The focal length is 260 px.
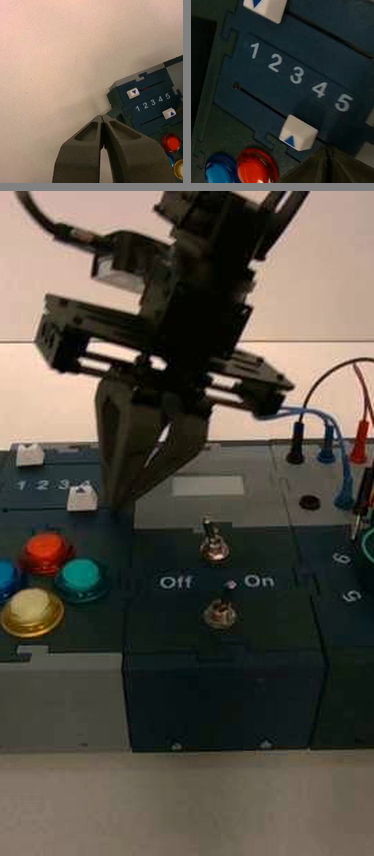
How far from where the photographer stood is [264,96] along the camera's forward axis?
0.526 ft

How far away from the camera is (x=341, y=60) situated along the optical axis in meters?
0.131

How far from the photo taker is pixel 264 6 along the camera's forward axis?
0.129 metres

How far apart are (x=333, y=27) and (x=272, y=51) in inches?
1.51

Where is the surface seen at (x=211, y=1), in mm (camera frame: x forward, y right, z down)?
(163, -41, -53)

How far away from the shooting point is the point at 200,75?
208 millimetres

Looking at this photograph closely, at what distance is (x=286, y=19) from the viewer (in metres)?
0.140

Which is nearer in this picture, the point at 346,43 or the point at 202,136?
the point at 346,43

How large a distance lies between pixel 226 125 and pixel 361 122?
9.5 centimetres

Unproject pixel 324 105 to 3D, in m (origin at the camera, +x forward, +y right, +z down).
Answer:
(0.141, 0.024, 0.008)

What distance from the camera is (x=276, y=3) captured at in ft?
0.427

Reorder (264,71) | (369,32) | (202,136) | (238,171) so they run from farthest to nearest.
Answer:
(202,136) → (238,171) → (264,71) → (369,32)

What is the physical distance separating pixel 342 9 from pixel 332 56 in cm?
2.3

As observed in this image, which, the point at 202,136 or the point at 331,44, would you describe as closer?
the point at 331,44

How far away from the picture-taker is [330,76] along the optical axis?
0.136 meters

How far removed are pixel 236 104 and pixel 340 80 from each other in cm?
7.4

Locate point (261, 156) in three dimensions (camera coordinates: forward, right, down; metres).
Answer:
(0.171, -0.014, 0.044)

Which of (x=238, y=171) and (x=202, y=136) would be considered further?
(x=202, y=136)

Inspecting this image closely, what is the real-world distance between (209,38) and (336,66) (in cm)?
10.3

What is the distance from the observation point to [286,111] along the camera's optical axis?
0.155m

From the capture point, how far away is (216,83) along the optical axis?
17.8cm

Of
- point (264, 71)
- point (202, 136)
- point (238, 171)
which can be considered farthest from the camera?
point (202, 136)

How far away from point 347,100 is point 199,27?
0.370ft
